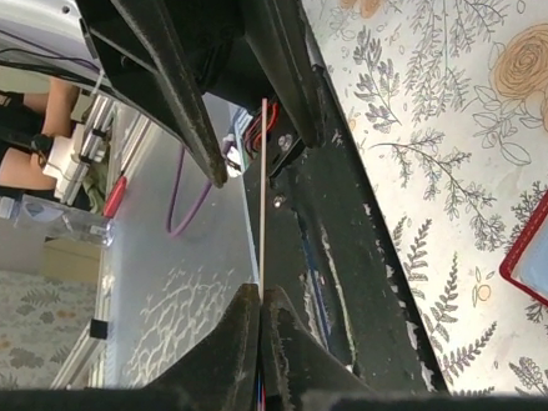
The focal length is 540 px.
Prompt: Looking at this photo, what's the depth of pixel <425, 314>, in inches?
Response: Maybe 10.9 in.

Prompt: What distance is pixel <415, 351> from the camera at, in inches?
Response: That's 10.8 in.

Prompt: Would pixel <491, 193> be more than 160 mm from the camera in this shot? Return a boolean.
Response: true

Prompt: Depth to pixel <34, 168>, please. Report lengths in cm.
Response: 146.4 cm, roughly.

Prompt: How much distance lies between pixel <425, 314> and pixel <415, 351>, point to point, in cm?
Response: Around 2.0 cm, point to point.

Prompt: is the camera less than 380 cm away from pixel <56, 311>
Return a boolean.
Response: true

